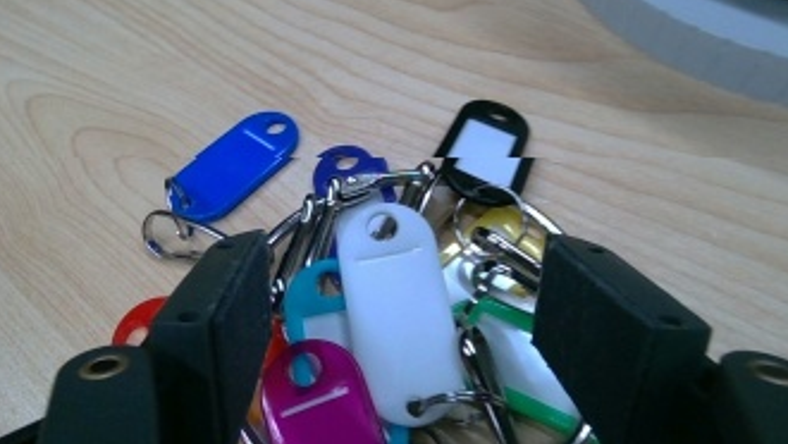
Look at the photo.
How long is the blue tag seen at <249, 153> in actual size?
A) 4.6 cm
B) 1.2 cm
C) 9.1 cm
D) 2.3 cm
A)
